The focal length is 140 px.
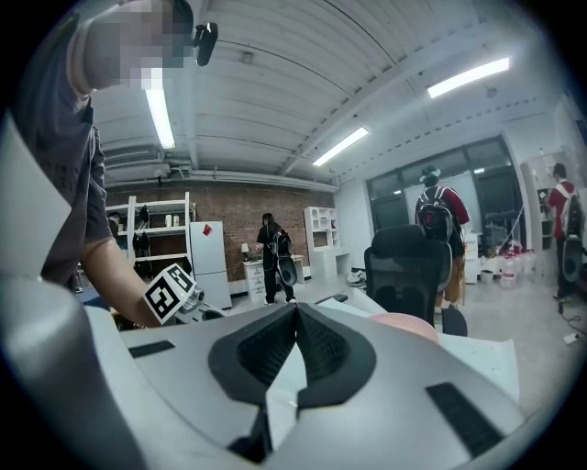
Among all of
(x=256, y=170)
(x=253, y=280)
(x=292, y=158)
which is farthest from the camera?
(x=256, y=170)

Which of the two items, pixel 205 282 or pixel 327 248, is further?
pixel 327 248

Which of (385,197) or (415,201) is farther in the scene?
(385,197)

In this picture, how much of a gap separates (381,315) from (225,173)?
305.8cm

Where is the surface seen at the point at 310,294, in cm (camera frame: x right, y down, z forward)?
(25.3, 113.9, 257.9)

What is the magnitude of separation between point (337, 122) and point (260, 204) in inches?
91.41

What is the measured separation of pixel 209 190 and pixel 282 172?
1755 millimetres

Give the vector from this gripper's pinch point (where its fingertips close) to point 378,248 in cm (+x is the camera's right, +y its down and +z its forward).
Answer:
(54.6, 3.0, 74.2)

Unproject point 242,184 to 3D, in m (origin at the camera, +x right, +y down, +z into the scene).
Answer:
(-1.286, -1.214, 3.014)

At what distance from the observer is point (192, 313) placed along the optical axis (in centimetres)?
18.6

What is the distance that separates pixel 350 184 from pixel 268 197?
2434mm

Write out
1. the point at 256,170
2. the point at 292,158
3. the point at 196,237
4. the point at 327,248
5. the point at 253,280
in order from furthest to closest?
the point at 327,248 > the point at 256,170 > the point at 292,158 > the point at 253,280 > the point at 196,237

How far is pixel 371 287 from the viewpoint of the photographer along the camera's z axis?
0.844 m

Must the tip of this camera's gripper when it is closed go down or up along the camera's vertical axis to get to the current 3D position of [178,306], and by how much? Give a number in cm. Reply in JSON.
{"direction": "down", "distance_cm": 5.5}

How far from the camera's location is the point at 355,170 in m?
3.586

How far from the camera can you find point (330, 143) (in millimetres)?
2458

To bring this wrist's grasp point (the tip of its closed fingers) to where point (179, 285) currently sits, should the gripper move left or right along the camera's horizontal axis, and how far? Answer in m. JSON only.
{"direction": "left", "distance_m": 0.193}

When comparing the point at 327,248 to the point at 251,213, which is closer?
the point at 251,213

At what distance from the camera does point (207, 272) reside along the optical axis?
2.000 metres

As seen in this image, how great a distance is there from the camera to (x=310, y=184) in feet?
11.741

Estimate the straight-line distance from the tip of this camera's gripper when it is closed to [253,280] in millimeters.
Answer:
2578

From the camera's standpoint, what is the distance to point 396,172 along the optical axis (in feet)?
9.646

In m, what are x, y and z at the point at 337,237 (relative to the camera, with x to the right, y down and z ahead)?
(1.212, 0.044, 4.053)

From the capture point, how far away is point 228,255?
2.750 metres

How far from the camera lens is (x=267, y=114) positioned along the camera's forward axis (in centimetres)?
162.7

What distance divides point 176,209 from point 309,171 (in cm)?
326.1

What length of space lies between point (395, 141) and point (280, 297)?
4055 millimetres
